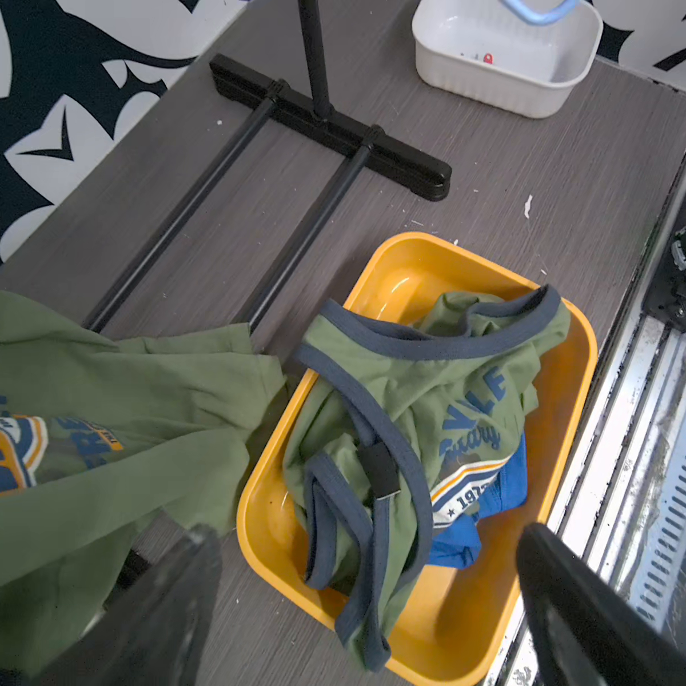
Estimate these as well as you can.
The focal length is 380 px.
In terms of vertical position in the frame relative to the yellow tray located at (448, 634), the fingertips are further up.
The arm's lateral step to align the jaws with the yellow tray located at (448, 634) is 8 centimeters to the right.
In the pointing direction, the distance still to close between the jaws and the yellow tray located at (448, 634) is 14 centimeters.
